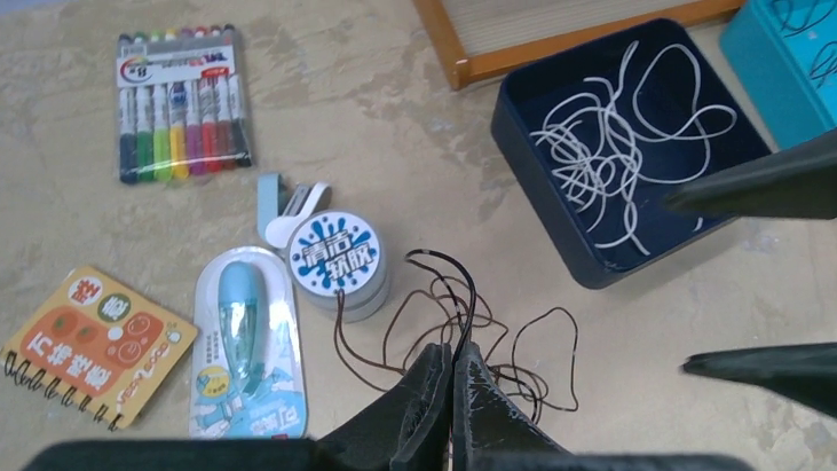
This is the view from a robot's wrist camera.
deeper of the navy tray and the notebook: the navy tray
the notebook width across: 104 mm
